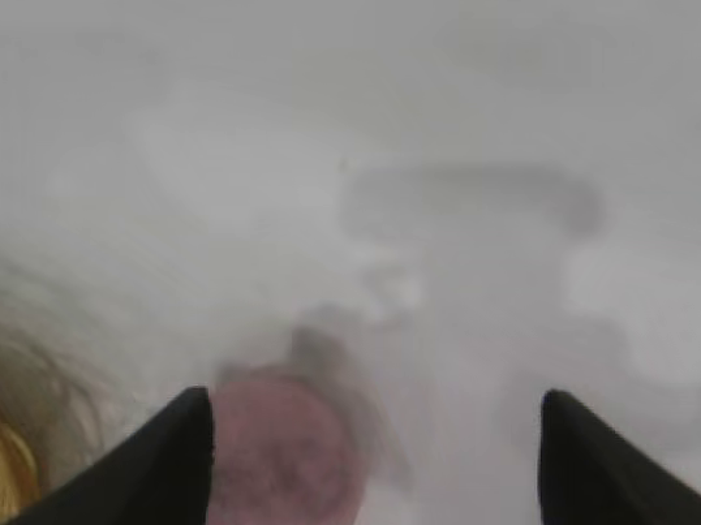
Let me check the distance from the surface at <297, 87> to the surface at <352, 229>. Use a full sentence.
The surface at <297, 87> and the surface at <352, 229> sit about 5.1 cm from each other.

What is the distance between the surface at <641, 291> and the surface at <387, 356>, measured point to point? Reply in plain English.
Straight-line distance, the surface at <641, 291> to the surface at <387, 356>: 8.1 cm.

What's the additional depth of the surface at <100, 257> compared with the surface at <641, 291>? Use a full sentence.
The range offset of the surface at <100, 257> beyond the surface at <641, 291> is 3.3 cm.

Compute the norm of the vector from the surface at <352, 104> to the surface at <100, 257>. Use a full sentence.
Measured point to point, the surface at <352, 104> and the surface at <100, 257> are 10.1 cm apart.

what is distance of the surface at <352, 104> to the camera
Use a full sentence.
The distance from the camera to the surface at <352, 104> is 22.0 cm.

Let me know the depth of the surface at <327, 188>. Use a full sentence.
The distance between the camera and the surface at <327, 188> comes out to 22.1 cm.

